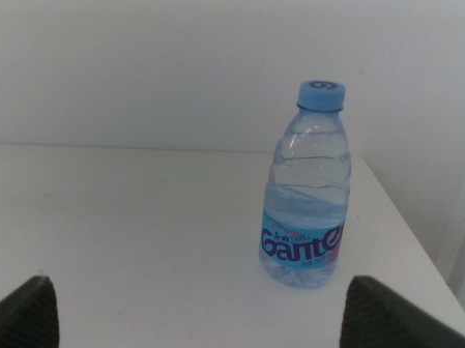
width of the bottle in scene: 62 mm
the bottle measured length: 164 mm
